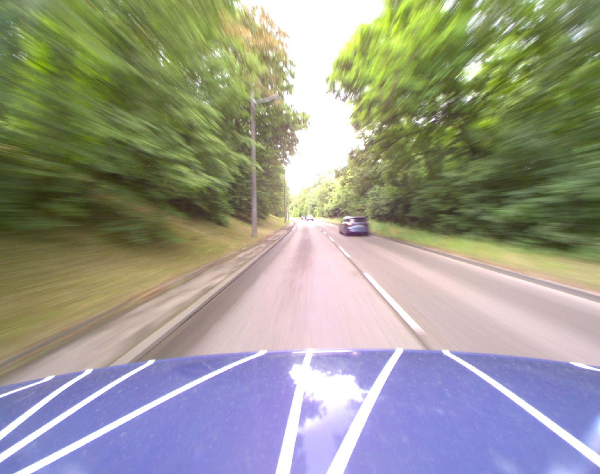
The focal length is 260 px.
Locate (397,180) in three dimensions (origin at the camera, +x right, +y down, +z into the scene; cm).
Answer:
(735, -426, 1927)

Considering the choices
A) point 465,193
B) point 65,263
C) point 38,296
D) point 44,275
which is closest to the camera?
point 38,296

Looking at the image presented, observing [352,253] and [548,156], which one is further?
[352,253]

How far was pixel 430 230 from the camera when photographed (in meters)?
14.0

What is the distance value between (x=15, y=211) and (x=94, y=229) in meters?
1.58

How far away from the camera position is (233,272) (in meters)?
7.71

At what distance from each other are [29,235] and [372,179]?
33165 millimetres

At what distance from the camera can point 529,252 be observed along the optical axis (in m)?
7.57

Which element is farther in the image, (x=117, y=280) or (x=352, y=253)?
(x=352, y=253)

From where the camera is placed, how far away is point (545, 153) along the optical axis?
6697 mm

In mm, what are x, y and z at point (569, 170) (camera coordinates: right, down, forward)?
(6774, -1670, 6244)

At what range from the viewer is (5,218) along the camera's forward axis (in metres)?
5.01

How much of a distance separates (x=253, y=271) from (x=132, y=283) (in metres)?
3.30

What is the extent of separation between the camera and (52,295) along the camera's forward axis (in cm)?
458

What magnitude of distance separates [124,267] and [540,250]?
37.2ft

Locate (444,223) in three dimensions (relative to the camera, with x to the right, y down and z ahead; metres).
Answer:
(6.43, -0.60, 11.43)

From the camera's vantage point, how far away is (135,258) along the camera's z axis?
23.9ft

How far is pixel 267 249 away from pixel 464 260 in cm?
831

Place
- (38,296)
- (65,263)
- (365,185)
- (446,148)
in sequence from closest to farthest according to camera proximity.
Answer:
1. (38,296)
2. (65,263)
3. (446,148)
4. (365,185)

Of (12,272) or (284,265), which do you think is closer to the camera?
(12,272)

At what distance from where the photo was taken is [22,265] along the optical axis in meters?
4.92

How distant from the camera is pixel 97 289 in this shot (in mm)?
5205

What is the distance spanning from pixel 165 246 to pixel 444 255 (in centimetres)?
968
